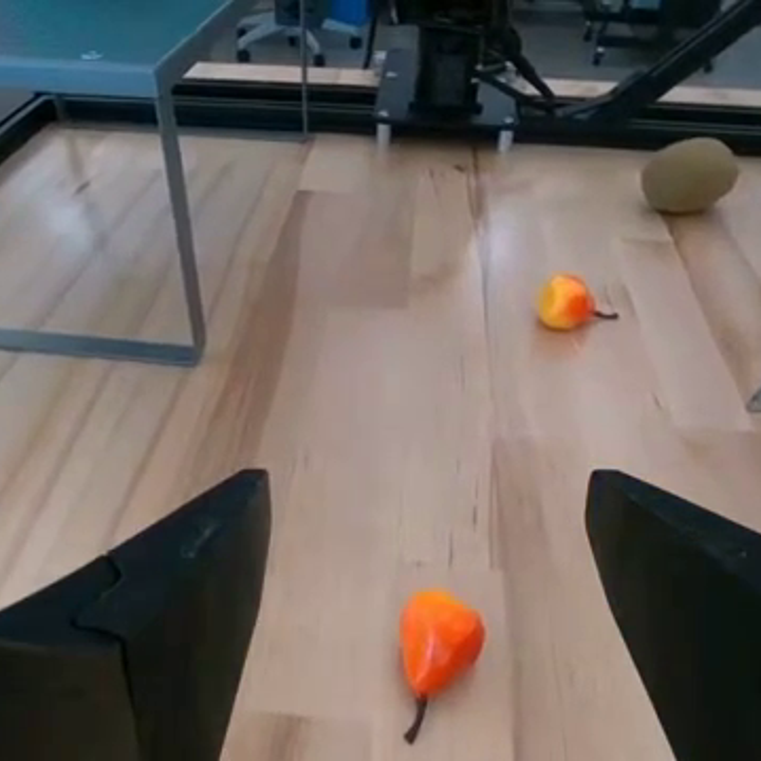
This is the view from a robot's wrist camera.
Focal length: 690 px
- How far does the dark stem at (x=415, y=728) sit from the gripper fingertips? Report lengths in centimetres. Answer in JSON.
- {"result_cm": 15.4}
